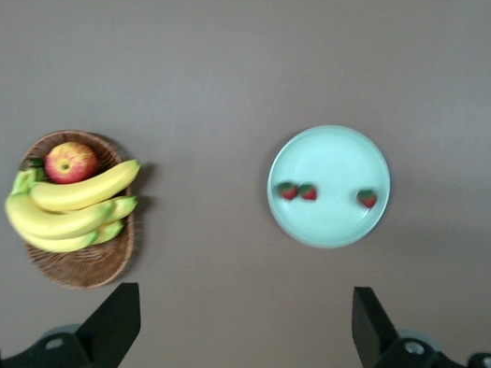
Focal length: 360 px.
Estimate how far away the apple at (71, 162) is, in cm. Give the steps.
Physical size ≈ 6.5 cm
Opposite edges: (71, 142), (71, 182)
Size in the image = 182 - 142 = 40 px
Distance from the camera = focal length · physical size / size in the image = 360 · 6.5 / 40 = 58.5 cm
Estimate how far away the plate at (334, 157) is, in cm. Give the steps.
Physical size ≈ 20.5 cm
Opposite edges: (328, 125), (328, 247)
Size in the image = 247 - 125 = 122 px
Distance from the camera = focal length · physical size / size in the image = 360 · 20.5 / 122 = 60.5 cm
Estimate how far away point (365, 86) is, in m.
0.605
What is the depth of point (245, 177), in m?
0.632
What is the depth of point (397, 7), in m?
0.590
